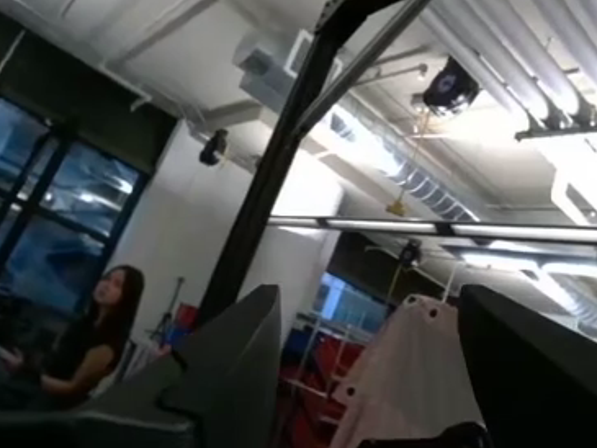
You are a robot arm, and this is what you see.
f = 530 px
Prompt: What's the depth to the surface at (566,80) (feet)? Roughly is fine.
Response: 6

Prompt: what is distance of the surface at (401,177) to the camera
(Unit: feet) Roughly is fine.
Response: 9

Prompt: In this image, which is closer: the surface at (476,388) or the surface at (149,417)?
Response: surface at (149,417)

Prompt: What distance is the surface at (516,156) from the camera at (feet)? Roughly is fine.
Response: 9

Prompt: Not the pixel distance, the real one: how far is the surface at (583,131) from the surface at (476,388) (feet)? Roughly is fine.
Response: 7

Prompt: Kindly provide the distance between the surface at (401,177) and the surface at (566,80). (Unit: feet) Roughly is fine.
Response: 4

